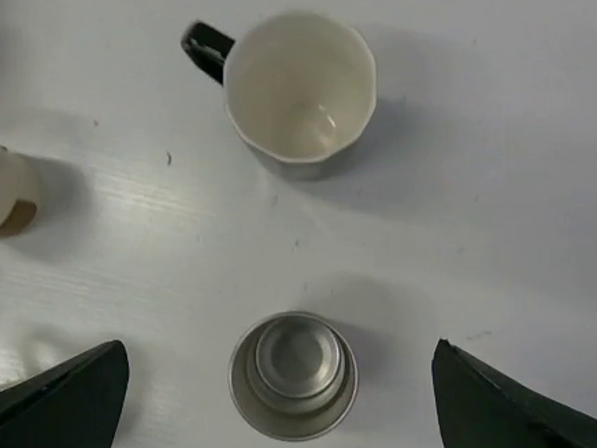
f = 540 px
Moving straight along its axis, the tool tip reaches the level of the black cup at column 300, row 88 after 237 mm.
